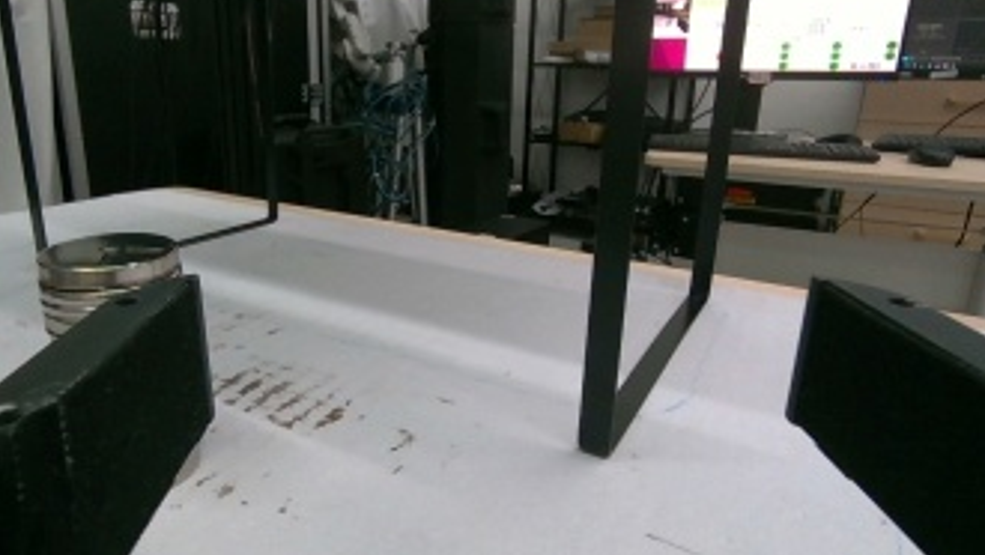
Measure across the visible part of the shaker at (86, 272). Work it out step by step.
Physical size: about 3.9 cm
Opposite edges: (40, 297), (159, 236)
Size in the image = sqrt((159 - 40)^2 + (297 - 236)^2) = 134 px
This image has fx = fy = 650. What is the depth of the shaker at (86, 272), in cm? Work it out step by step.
Depth = focal length * physical size / size in the image = 650 * 3.9 / 134 = 18.9 cm
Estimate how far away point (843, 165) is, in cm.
115.0
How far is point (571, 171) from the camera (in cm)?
348.2
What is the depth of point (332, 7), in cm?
253.9
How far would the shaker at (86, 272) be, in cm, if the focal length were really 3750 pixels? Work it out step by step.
Depth = focal length * physical size / size in the image = 3750 * 3.9 / 134 = 109.1 cm
